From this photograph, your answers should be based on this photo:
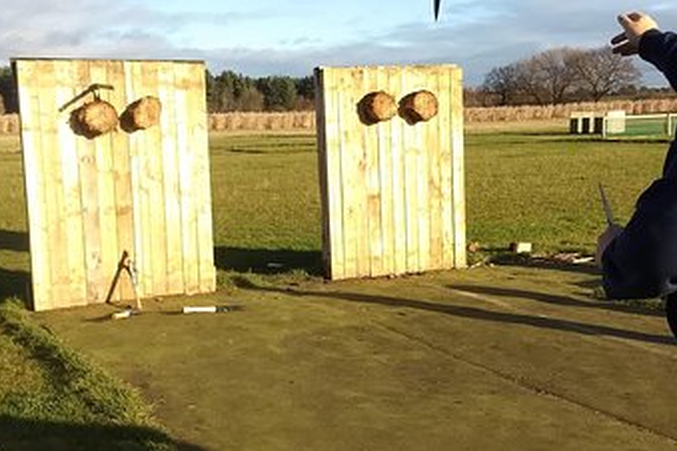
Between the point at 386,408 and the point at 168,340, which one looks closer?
the point at 386,408

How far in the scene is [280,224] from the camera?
15801 mm

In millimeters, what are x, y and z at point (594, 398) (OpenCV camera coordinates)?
(1459, 987, 5873)

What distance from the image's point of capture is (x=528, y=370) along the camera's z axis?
6557 millimetres

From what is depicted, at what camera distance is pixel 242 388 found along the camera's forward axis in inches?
247

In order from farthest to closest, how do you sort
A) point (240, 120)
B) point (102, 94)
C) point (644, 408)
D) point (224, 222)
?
point (240, 120) > point (224, 222) > point (102, 94) > point (644, 408)

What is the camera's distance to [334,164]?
10.3 metres

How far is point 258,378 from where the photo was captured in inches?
257

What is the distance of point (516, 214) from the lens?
16.0 meters

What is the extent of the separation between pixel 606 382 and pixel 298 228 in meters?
9.35

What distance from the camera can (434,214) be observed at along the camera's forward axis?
10.9 m

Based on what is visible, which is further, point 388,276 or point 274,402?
point 388,276

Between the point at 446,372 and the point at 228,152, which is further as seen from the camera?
the point at 228,152

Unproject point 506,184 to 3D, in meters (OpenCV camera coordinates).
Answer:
(3.48, -0.84, 21.54)

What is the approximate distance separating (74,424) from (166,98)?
189 inches

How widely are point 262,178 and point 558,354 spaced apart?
18868 mm

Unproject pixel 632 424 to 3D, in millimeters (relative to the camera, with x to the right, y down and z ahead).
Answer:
(1535, 1040, 5374)

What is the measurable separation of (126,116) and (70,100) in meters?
0.52

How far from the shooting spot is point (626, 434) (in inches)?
205

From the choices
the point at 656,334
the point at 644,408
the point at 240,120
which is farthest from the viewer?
the point at 240,120

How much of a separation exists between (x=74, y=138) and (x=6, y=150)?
131ft

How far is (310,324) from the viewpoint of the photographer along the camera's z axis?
816cm

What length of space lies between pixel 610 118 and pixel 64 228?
134 feet
